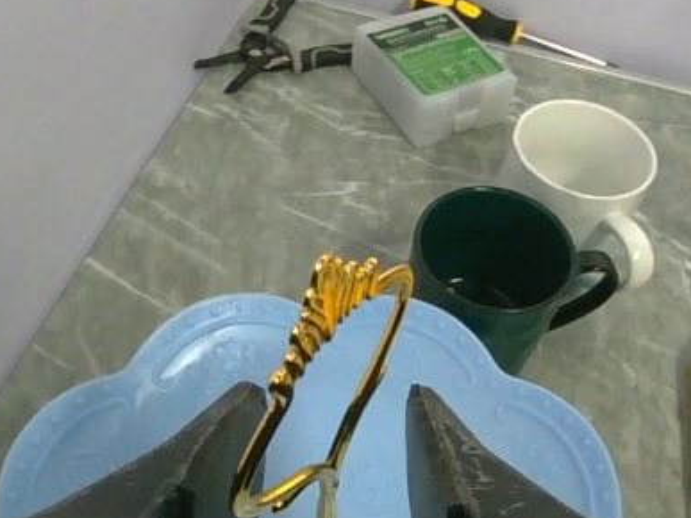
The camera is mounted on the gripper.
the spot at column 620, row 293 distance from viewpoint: 0.509 m
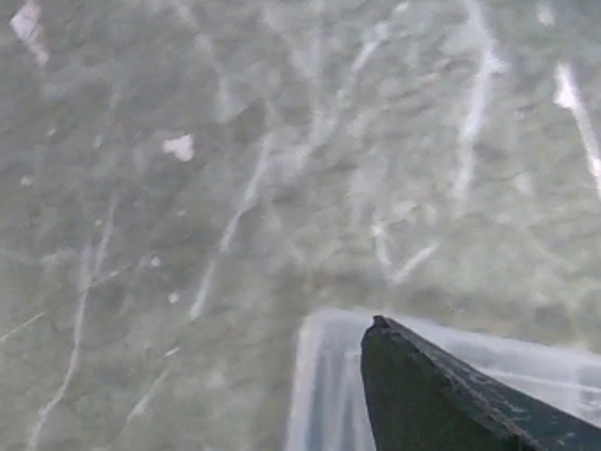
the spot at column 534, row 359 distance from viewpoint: 0.298 m
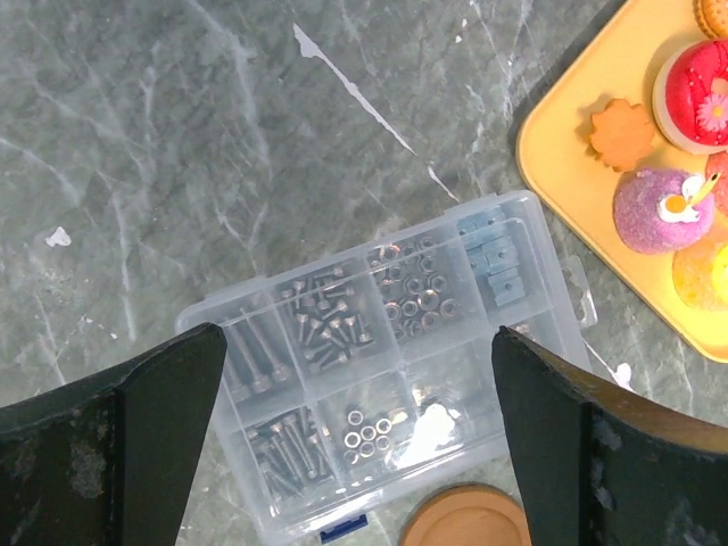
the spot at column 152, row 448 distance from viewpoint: 0.103 m
